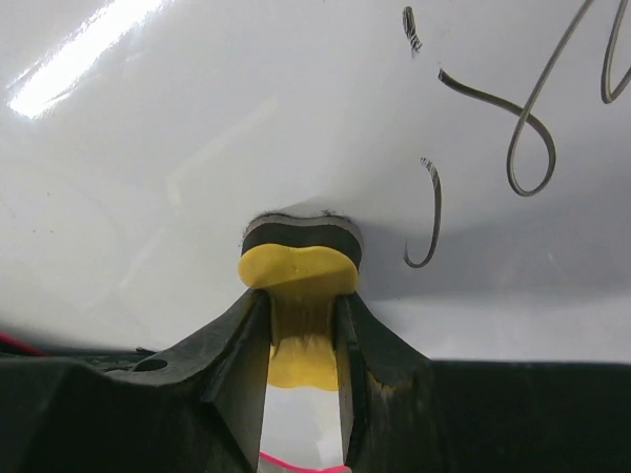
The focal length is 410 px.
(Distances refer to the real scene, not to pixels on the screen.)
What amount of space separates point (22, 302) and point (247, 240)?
133 mm

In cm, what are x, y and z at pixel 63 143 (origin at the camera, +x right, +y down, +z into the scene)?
(-7.7, -2.8, 12.5)

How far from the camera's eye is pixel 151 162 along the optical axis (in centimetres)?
12.3

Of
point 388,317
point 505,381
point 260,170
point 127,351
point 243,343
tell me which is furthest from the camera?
point 127,351

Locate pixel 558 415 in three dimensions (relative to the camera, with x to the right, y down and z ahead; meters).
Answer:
(0.019, 0.014, 0.031)

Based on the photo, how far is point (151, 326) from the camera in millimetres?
190

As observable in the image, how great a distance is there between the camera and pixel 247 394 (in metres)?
0.09

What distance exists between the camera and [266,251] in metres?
0.12

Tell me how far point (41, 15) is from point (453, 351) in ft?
0.55

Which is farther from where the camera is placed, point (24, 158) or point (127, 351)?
point (127, 351)

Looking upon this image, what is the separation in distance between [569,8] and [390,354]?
0.08m

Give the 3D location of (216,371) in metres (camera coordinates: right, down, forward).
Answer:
(-0.018, 0.024, 0.073)

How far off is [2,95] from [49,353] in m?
0.15

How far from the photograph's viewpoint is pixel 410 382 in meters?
0.04

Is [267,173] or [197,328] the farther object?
[197,328]

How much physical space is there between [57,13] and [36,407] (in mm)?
96

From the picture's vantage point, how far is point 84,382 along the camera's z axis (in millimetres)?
35

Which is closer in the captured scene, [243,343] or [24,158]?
[243,343]

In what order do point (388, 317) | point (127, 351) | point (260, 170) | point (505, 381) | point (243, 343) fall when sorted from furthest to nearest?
point (127, 351), point (388, 317), point (260, 170), point (243, 343), point (505, 381)

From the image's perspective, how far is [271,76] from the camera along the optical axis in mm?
100

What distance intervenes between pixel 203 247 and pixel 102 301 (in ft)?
0.22

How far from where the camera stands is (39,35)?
0.322 feet

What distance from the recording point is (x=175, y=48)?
3.84 inches
